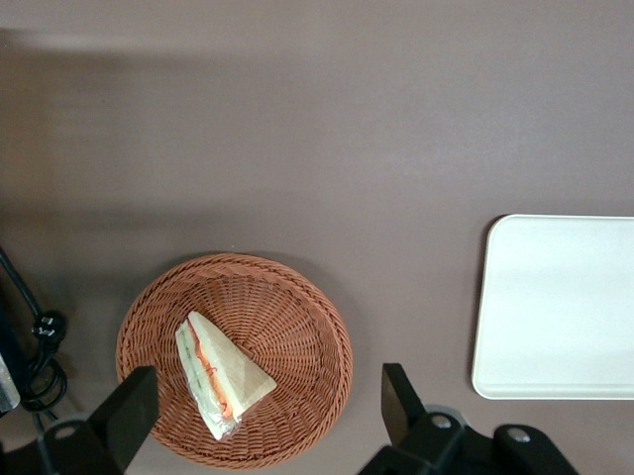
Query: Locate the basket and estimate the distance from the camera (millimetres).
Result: (298, 316), 514 mm
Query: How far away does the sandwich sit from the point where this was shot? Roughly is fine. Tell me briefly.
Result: Along the camera's viewing axis, the sandwich is 437 mm out.
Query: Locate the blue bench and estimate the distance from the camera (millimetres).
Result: I can't tell, because I don't see any blue bench.
